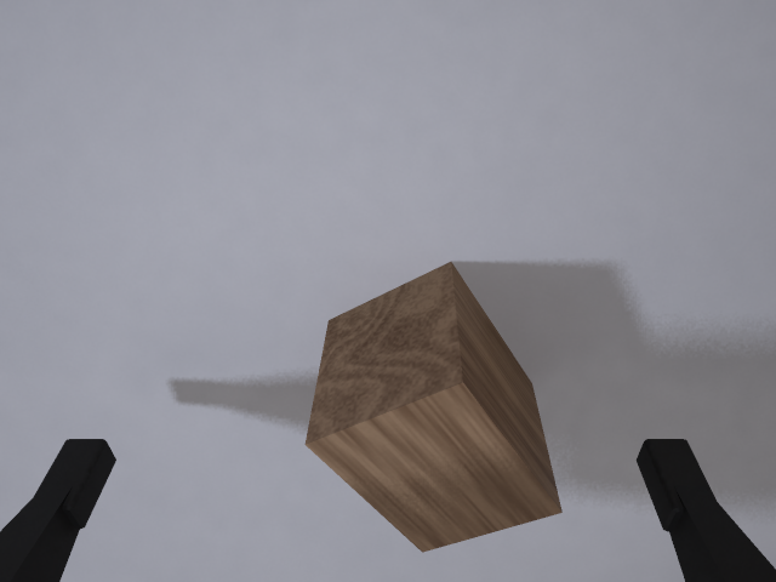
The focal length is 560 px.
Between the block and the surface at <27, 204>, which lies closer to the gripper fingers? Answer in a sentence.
Of the block and the surface at <27, 204>, the manipulator's fingertips sit nearer to the block.
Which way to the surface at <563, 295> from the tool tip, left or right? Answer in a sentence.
Aligning the TCP with the surface at <563, 295> requires a shift to the right.
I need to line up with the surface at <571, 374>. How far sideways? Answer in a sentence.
Laterally, the surface at <571, 374> lies away from the gripper tips by 4.3 cm right.
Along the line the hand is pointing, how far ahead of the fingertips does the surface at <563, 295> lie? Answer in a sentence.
In the pointing direction, the distance still to close between the jaws and the surface at <563, 295> is 1.6 cm.
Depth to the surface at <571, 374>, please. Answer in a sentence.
The camera sees the surface at <571, 374> at a depth of 12.2 cm.
